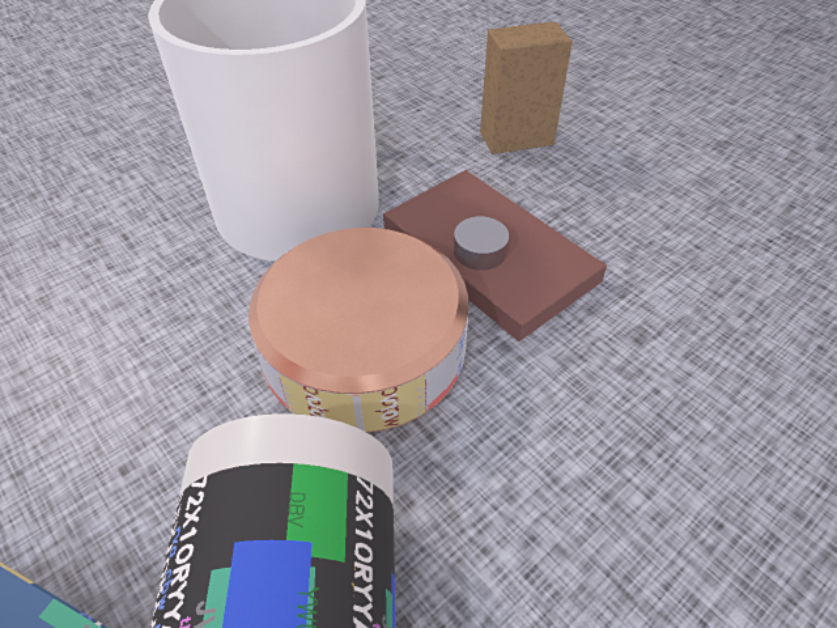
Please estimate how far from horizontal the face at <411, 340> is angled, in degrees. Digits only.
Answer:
0
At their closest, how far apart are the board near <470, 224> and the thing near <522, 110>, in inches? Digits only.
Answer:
1.3
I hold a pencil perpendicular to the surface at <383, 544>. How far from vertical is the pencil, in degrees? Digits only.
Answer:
69
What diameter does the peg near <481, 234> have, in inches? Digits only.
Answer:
1.0
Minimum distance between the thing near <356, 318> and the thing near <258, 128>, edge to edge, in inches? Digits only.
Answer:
0.8
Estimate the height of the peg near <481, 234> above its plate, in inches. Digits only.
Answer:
0.4
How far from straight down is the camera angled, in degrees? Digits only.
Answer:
41
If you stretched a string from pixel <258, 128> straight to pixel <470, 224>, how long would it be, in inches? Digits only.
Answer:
4.0
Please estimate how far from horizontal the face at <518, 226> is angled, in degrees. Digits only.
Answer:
0
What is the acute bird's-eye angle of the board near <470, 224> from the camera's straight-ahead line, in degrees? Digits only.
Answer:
39
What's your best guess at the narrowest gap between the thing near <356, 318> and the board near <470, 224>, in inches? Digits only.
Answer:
0.4
